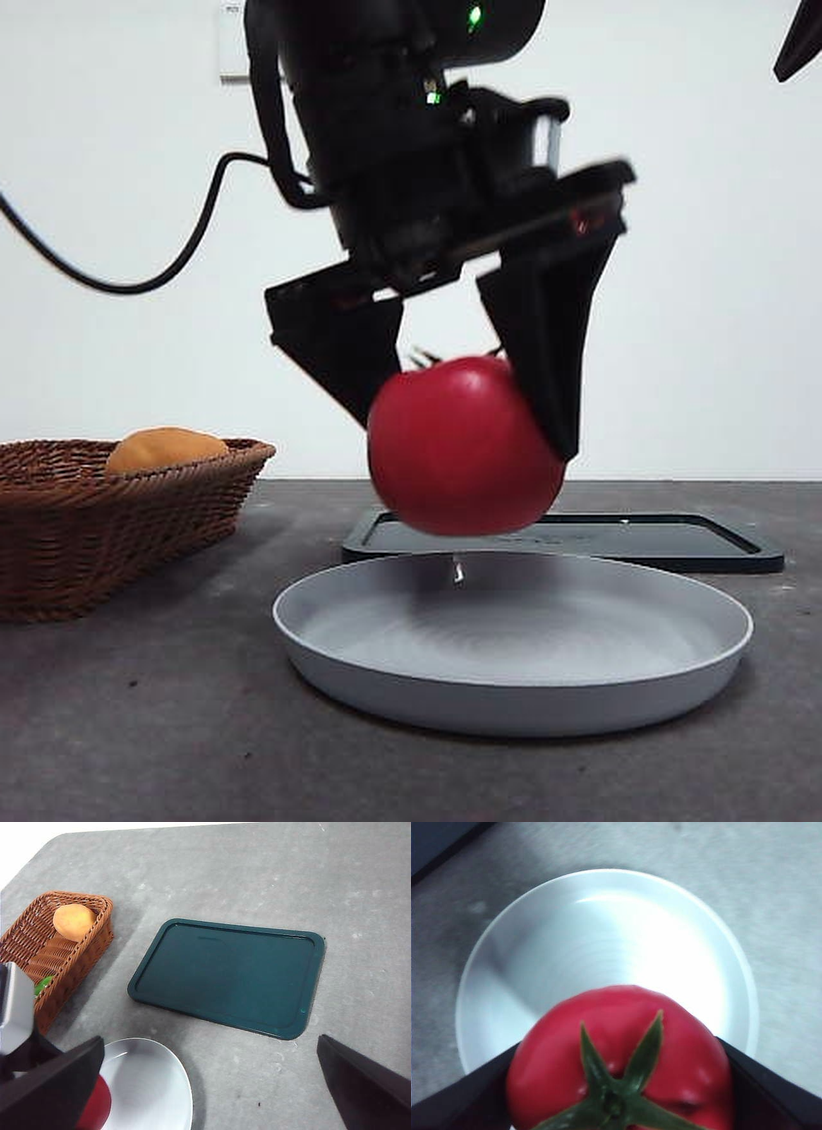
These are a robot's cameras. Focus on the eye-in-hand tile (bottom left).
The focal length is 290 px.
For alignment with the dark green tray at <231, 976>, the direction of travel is right.
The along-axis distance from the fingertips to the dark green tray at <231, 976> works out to 28.0 centimeters.
